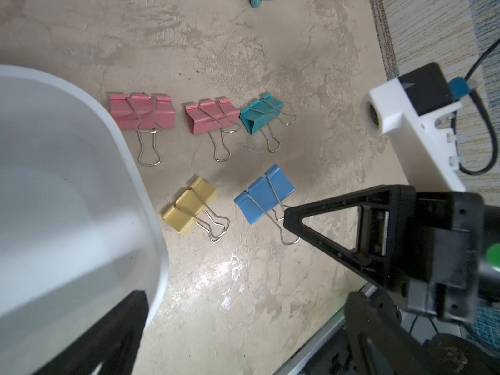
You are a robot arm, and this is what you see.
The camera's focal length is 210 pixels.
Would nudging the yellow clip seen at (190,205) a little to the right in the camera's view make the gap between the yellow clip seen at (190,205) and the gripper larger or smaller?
smaller
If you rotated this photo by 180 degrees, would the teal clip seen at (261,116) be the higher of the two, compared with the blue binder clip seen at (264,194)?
no
